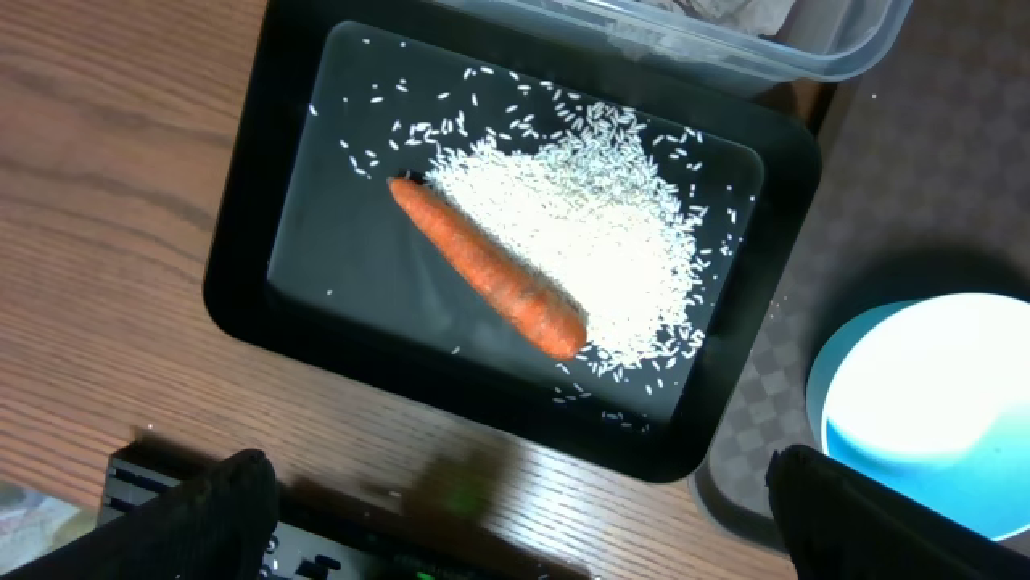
What is the true 3D distance from the black tray @ 274,306 to the carrot @ 523,298? Give it in cm. Digits only.
15.0
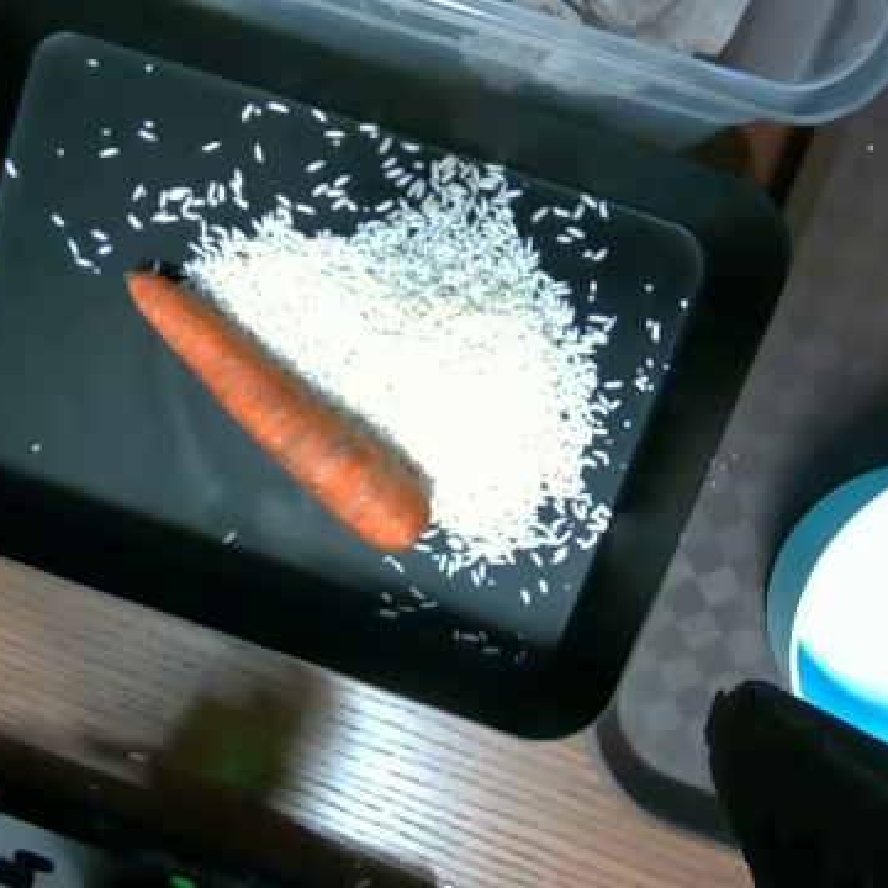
What is the true 3D distance from the carrot @ 334,457 to the black tray @ 82,506? Give it in cm. Digits only.
10.4
